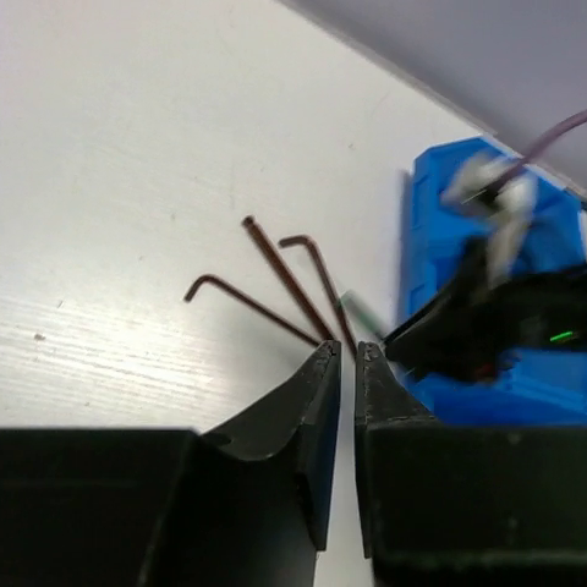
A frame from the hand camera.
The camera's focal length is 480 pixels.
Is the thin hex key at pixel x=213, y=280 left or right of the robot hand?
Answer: Hmm, left.
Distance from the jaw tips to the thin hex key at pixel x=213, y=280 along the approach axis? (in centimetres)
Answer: About 21.7 centimetres along the axis.
